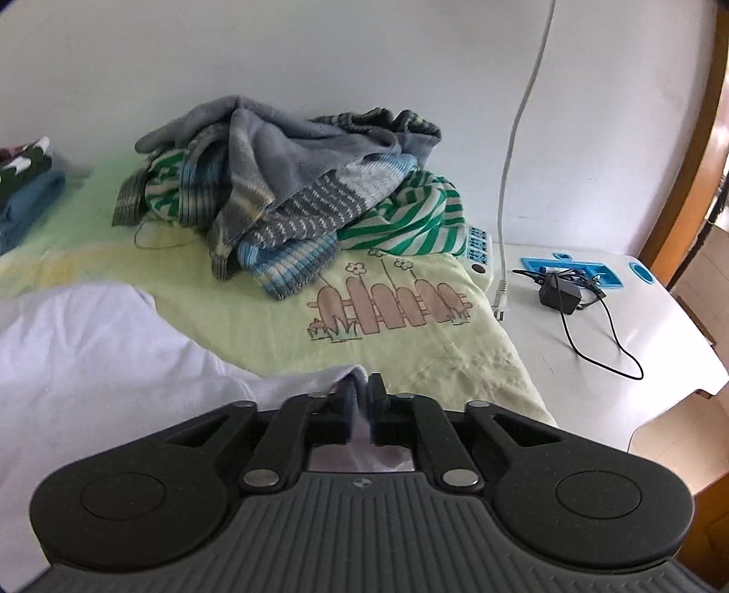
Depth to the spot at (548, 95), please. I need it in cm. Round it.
47cm.

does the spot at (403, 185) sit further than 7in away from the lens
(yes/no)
Yes.

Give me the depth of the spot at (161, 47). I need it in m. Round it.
0.30m.

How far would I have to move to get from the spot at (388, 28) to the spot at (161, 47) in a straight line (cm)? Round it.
32cm.

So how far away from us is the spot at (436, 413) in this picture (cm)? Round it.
9cm.

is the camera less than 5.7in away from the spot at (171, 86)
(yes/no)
No.

